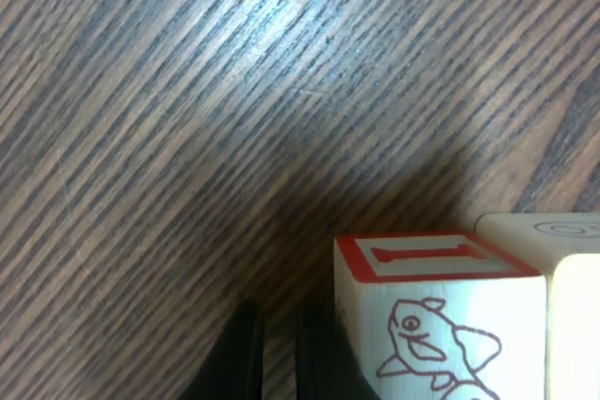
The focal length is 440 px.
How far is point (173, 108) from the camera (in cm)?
9.7
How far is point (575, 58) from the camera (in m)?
0.090
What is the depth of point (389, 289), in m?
0.066
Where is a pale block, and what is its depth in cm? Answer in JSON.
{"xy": [440, 301], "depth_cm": 6.6}
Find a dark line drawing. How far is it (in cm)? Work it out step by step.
Position in the image: (420, 359)
Edge pixels: (395, 353), (500, 353)
Size in pixels = 500 − 395 = 105 px
Physical size ≈ 1.6 cm
Depth = focal length × physical size ÷ size in pixels = 440 × 1.6 ÷ 105 = 6.7 cm
